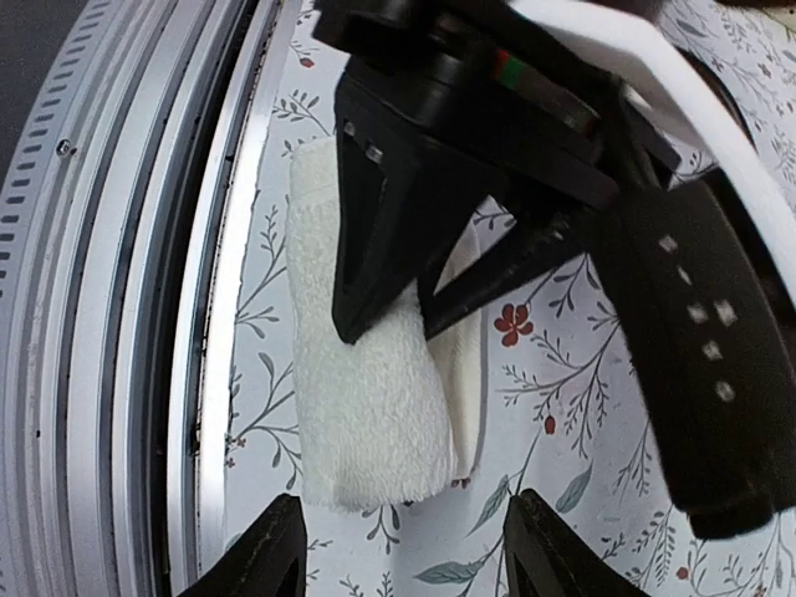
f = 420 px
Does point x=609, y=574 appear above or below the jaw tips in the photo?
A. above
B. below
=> B. below
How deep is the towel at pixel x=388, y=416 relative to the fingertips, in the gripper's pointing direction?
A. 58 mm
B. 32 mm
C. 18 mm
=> B. 32 mm
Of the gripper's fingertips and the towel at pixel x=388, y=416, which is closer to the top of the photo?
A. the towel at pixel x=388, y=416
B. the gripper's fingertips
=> A. the towel at pixel x=388, y=416
